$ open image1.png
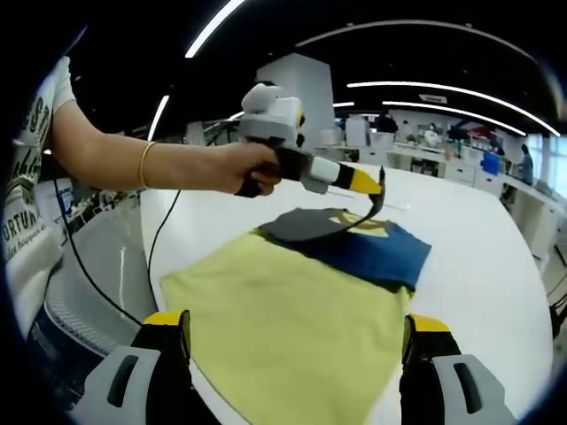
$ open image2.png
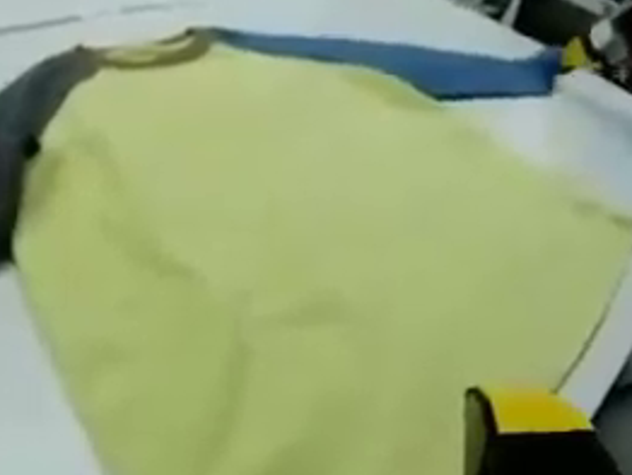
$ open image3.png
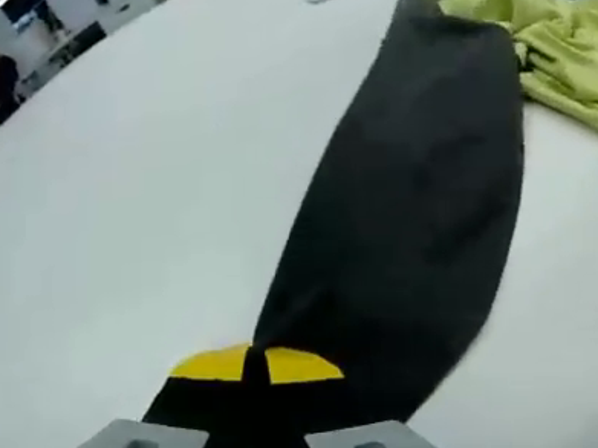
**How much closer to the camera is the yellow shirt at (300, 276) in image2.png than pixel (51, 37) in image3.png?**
124 centimetres

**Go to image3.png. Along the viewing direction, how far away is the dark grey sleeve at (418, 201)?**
16 centimetres

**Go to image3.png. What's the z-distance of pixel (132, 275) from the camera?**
19 centimetres

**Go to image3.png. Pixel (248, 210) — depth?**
20 centimetres

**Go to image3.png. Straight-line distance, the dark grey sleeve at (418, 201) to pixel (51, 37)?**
256 centimetres

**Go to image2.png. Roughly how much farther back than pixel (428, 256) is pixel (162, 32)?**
19 centimetres

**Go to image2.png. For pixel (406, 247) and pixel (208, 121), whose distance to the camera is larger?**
pixel (208, 121)

